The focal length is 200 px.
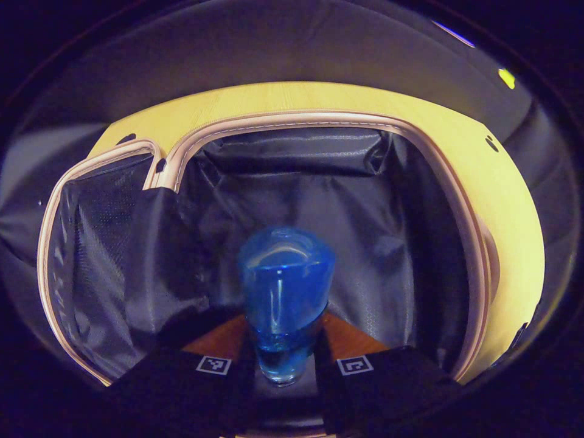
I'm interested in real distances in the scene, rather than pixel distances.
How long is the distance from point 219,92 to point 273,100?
0.384ft

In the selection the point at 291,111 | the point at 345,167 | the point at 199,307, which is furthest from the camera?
the point at 345,167

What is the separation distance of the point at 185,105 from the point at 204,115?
72mm

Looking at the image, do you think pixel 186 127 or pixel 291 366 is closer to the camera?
pixel 291 366

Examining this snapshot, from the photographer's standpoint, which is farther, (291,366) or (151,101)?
(151,101)

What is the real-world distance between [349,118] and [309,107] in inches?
5.87

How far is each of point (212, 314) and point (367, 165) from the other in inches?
8.41

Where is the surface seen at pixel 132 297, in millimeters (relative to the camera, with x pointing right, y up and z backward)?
(-99, -55, -81)

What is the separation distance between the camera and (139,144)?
142mm

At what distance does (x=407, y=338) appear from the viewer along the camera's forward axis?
0.137m

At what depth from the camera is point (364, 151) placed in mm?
174

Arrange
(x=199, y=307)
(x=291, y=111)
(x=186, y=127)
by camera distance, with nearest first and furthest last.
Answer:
(x=199, y=307), (x=291, y=111), (x=186, y=127)

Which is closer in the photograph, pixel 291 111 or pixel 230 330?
pixel 230 330

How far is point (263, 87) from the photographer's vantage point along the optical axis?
27.8 centimetres

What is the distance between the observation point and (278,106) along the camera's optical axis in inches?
10.29

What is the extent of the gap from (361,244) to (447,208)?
0.297ft

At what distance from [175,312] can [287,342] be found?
74mm

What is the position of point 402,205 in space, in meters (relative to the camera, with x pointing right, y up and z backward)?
(0.117, 0.016, -0.183)

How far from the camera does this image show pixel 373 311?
15.0cm

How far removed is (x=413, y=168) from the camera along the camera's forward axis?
0.529 ft

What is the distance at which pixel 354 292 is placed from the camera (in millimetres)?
156

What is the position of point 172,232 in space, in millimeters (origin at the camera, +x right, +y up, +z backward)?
(-83, -10, -117)

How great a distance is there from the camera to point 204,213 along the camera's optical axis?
0.522 feet
